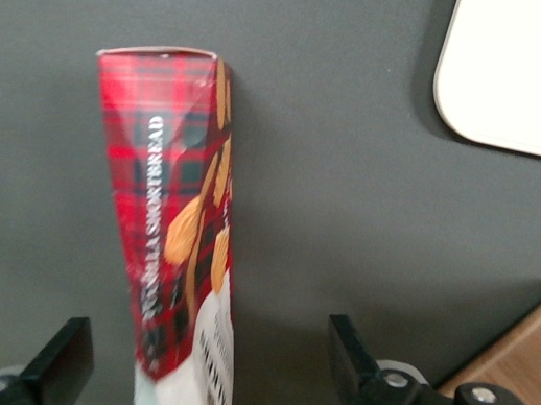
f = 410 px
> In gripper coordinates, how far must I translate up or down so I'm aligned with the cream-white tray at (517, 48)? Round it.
12 centimeters up
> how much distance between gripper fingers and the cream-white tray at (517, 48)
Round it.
about 23 centimeters
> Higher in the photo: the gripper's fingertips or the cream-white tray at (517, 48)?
the cream-white tray at (517, 48)
